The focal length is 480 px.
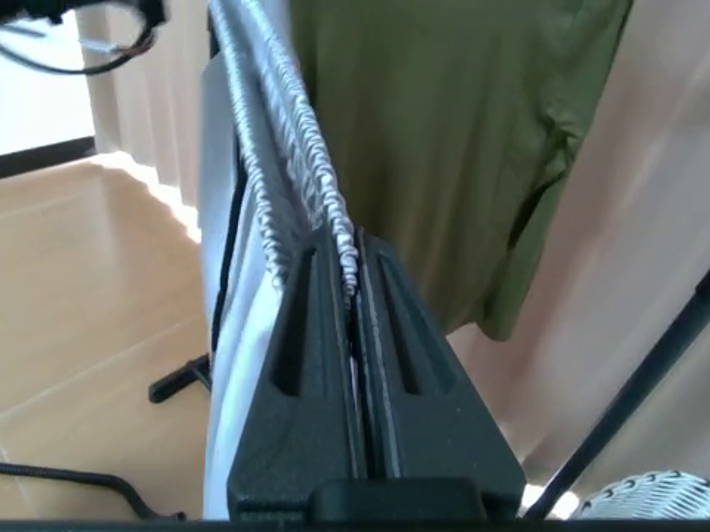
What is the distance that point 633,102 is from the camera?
60.3cm

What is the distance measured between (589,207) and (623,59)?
189 mm

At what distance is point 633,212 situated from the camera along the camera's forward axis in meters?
0.66

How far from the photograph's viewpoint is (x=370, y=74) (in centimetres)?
53.4

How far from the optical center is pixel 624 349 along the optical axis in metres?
0.75

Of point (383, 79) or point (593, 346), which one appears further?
point (593, 346)

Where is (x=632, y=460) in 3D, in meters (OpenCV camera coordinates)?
(0.452, 0.319, 0.827)

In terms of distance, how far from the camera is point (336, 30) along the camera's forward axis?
49.9 centimetres

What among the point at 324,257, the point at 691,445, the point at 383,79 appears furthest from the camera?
the point at 691,445

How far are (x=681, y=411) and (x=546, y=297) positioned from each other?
0.25 m

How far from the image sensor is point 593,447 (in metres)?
0.64

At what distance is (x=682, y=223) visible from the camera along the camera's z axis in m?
0.64

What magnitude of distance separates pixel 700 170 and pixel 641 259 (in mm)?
135

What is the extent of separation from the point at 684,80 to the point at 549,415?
57.5 centimetres

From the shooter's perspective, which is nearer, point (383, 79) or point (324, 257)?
point (324, 257)

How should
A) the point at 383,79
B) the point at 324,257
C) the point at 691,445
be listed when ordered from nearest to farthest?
the point at 324,257, the point at 383,79, the point at 691,445

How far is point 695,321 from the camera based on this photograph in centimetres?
49.7

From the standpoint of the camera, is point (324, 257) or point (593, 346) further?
point (593, 346)

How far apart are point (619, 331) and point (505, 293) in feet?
0.55

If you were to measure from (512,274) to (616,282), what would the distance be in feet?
0.46

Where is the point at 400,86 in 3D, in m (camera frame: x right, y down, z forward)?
(0.049, -0.200, 0.540)

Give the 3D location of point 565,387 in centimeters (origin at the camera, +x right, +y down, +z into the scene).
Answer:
(35.4, 20.6, 84.6)

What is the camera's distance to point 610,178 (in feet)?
2.15
